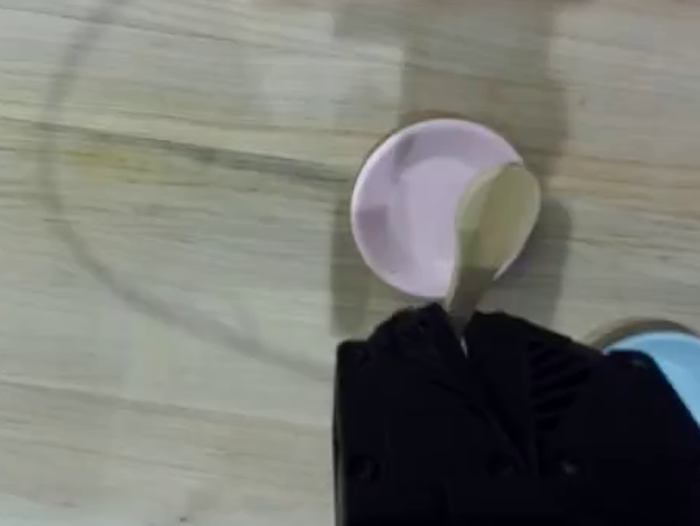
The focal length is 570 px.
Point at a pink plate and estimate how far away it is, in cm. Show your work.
Pixel: (417, 173)
Endpoints: (378, 274), (466, 121)
Span in pixels = sqrt((466 - 378)^2 + (274 - 121)^2) = 177 px
True span: about 7.5 cm
Depth = focal length * true span / span in pixels = 570 * 7.5 / 177 = 24.2 cm
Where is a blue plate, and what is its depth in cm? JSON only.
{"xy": [697, 369], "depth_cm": 27.2}
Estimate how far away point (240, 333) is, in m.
0.285
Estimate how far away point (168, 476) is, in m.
0.317
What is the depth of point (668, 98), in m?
0.239
